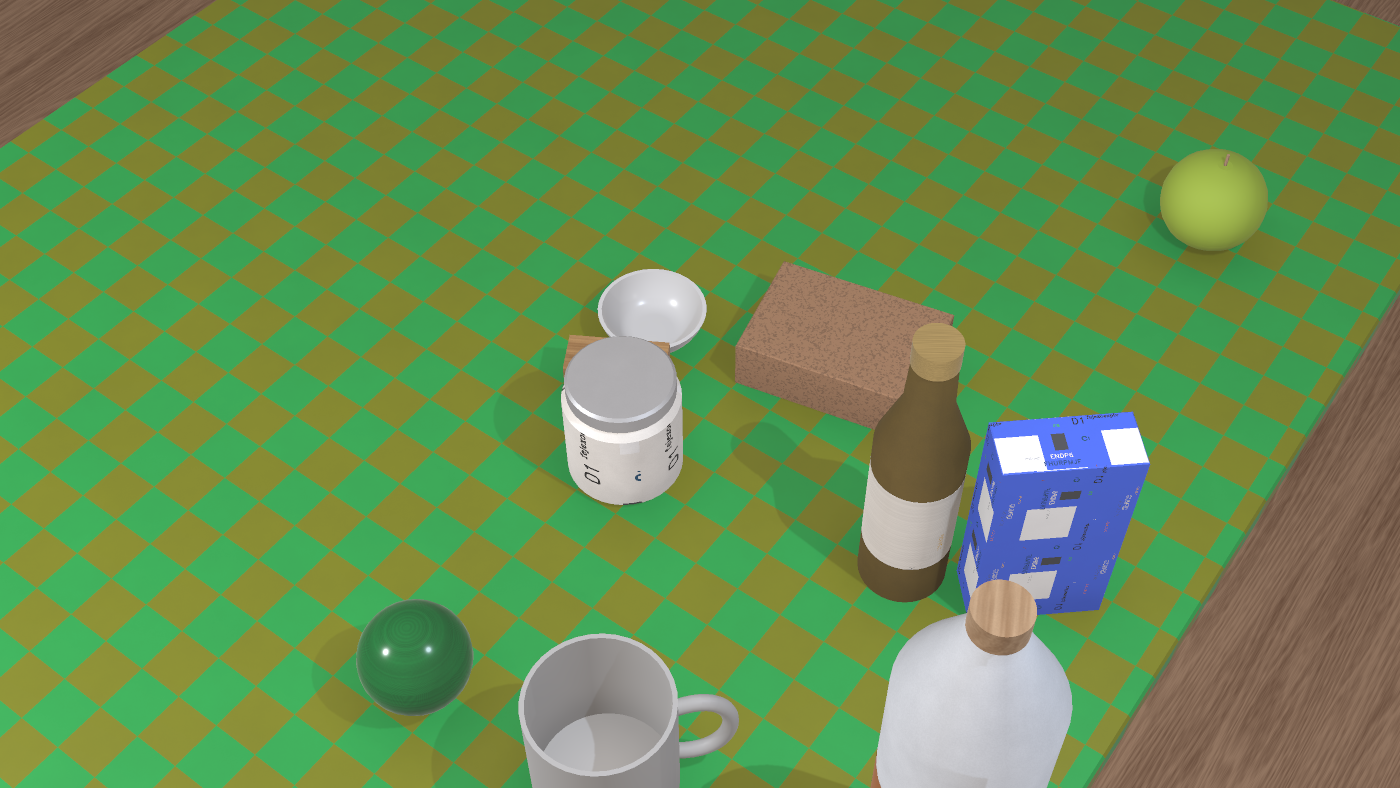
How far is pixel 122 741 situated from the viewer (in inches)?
40.68

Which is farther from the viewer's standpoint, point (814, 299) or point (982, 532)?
point (814, 299)

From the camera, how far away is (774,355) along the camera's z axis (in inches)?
46.28

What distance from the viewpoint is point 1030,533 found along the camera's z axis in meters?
1.010

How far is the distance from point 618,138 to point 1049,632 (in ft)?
1.857

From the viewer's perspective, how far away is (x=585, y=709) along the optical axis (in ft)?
3.384

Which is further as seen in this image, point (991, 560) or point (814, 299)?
point (814, 299)

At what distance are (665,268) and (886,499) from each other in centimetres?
34.8

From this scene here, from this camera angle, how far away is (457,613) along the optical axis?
109.1 centimetres

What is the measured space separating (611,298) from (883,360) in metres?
0.215

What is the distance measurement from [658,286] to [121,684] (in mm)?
477

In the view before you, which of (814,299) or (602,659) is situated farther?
(814,299)

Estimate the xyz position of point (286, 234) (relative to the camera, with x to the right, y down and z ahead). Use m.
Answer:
(-0.331, -0.128, 1.314)

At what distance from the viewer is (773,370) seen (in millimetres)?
1185

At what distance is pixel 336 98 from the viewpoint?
1417 millimetres

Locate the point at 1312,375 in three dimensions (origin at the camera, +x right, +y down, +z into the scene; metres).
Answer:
(0.455, -0.014, 1.218)

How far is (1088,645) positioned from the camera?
42.30 inches

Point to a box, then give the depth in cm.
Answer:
(831,344), 118.2 cm
